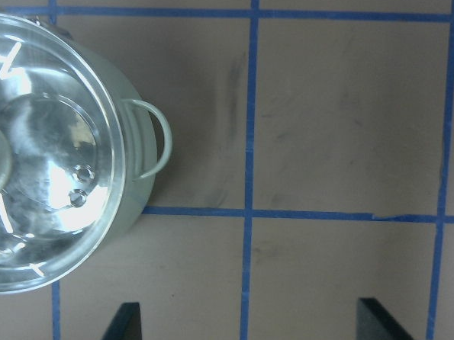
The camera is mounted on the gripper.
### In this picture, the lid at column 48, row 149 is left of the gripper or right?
left

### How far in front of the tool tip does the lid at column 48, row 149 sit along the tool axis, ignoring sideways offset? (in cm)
~18.1cm

